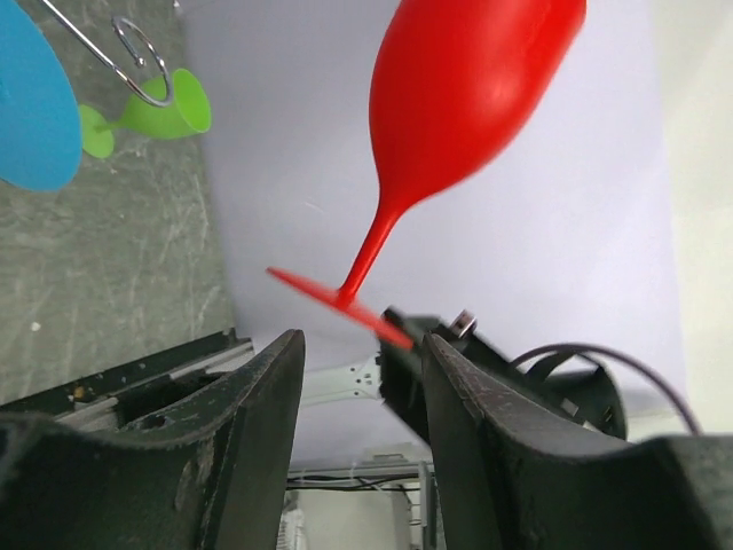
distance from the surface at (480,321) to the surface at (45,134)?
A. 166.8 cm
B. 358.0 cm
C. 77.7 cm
C. 77.7 cm

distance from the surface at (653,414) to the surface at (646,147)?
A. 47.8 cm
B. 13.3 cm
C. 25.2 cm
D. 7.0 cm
A. 47.8 cm

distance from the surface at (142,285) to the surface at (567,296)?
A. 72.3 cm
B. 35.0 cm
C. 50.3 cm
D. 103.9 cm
A. 72.3 cm

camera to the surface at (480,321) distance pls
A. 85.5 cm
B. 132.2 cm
A. 85.5 cm

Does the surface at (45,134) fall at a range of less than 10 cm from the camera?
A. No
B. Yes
A. No

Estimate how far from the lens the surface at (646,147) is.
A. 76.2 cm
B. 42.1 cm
A. 76.2 cm

